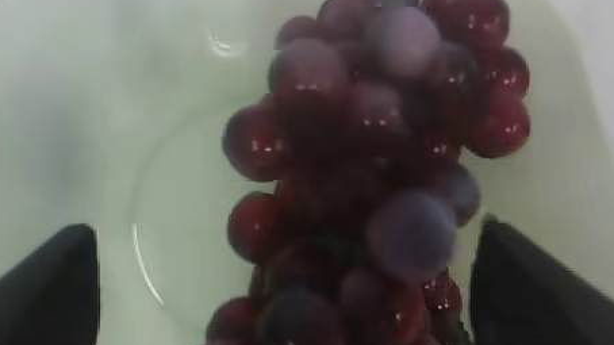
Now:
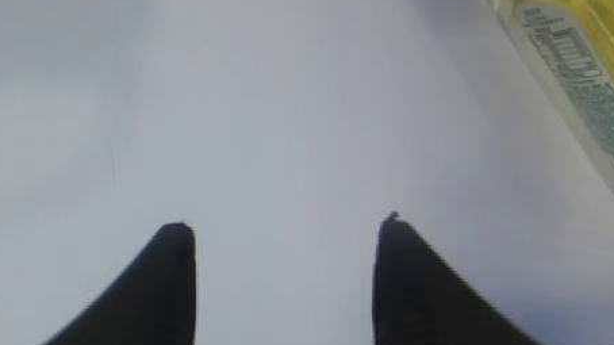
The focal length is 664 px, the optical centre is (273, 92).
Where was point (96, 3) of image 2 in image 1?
out of view
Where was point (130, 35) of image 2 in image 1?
out of view
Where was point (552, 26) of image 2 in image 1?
out of view
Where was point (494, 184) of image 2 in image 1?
out of view
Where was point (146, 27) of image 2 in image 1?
out of view
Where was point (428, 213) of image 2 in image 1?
out of view
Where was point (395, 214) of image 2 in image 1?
out of view
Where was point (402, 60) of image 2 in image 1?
out of view
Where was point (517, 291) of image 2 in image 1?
out of view
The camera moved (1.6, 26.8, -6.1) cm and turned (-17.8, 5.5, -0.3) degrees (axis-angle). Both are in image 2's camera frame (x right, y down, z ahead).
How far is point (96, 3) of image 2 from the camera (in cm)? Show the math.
In image 1: out of view, so can't triangulate
Depth ≈ 30.4 cm
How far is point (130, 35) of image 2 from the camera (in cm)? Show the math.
In image 1: out of view, so can't triangulate
Depth ≈ 30.6 cm
